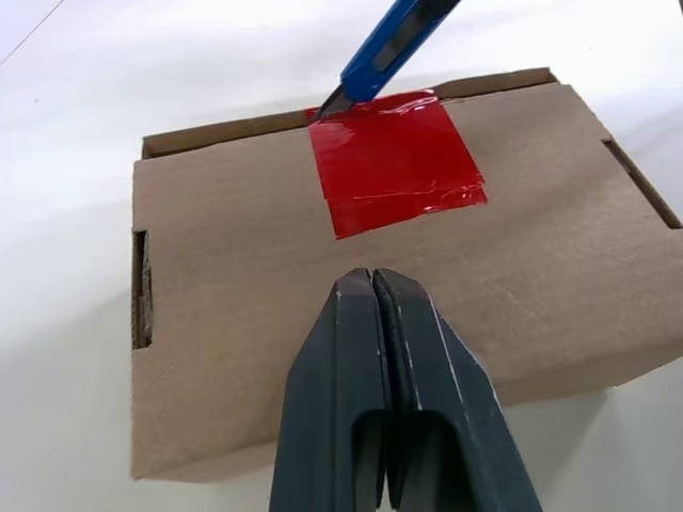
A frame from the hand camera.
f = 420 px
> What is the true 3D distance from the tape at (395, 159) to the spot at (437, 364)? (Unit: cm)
approx. 7.8 centimeters
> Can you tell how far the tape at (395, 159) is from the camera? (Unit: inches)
approx. 5.0 inches
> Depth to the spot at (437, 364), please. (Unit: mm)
approx. 63 millimeters
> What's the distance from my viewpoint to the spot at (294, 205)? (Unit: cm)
approx. 11.8 centimeters
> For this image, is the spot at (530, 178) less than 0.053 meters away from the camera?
no
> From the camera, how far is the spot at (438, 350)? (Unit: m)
approx. 0.066 meters
